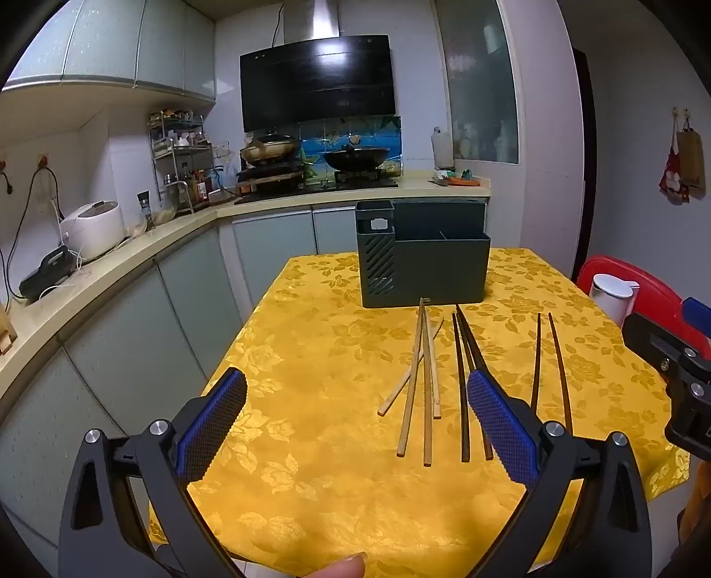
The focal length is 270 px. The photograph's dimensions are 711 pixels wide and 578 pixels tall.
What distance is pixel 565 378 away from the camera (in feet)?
0.84

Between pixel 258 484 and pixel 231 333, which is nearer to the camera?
pixel 258 484

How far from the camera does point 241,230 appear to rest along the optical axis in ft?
3.59

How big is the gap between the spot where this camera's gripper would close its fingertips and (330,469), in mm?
146

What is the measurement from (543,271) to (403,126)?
1.26 meters

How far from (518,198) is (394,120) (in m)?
0.93

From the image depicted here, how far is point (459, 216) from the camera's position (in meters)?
0.41

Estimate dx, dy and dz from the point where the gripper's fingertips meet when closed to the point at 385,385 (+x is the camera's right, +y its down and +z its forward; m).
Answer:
(0.036, 0.067, 0.168)

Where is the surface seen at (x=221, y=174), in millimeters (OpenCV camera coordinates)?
(-778, -704, 1356)

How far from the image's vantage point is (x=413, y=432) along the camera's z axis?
0.24 m

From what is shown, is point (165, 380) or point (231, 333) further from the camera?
point (231, 333)

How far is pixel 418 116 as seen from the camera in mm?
1319

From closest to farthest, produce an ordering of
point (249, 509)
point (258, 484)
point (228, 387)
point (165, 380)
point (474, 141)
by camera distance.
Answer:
point (228, 387) < point (249, 509) < point (258, 484) < point (165, 380) < point (474, 141)

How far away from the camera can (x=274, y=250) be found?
44.95 inches

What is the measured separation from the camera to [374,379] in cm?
30.8

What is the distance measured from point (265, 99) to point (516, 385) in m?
1.62

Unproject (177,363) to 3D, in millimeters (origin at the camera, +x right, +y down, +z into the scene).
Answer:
(-590, 224, 753)

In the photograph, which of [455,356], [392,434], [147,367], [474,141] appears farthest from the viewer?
[474,141]

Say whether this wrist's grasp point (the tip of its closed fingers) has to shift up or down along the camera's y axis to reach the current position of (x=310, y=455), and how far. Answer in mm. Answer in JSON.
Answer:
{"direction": "down", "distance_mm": 115}

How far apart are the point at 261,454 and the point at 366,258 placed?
0.985 ft

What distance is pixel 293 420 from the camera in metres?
0.26

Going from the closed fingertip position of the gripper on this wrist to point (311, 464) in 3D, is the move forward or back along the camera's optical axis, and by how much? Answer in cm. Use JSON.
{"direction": "forward", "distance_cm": 8.3}

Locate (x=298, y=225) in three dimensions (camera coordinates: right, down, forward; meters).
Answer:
(-0.230, -0.289, 1.088)

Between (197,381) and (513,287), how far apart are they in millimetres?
1027

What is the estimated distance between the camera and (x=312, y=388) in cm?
30.3

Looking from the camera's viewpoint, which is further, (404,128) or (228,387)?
(404,128)

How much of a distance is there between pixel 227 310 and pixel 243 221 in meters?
0.41
